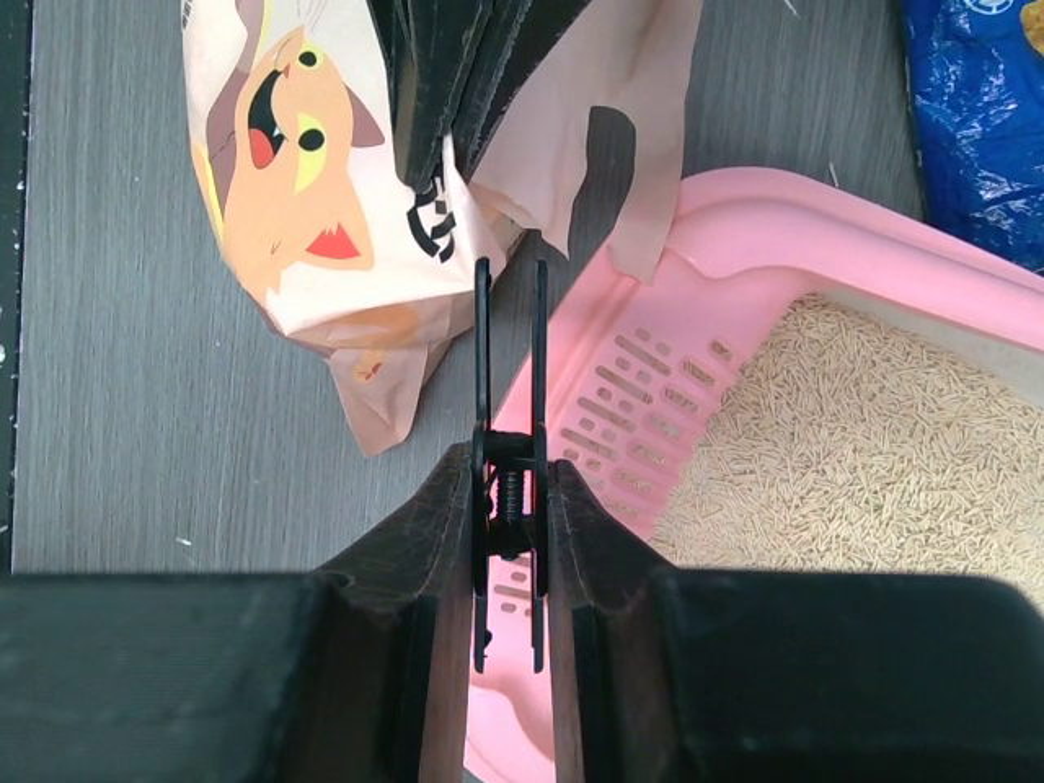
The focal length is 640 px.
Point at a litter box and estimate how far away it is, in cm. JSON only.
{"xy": [643, 358], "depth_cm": 23.8}
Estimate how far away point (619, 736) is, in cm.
5.0
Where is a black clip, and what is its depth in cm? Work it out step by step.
Location: (506, 530)
Edges: (471, 465), (546, 465)
Size in the image = 546 - 471 = 75 px
Actual size ≈ 1.6 cm
Distance = focal length * actual size / size in the image = 640 * 1.6 / 75 = 13.7 cm
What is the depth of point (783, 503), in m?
0.333
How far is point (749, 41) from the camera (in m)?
0.314
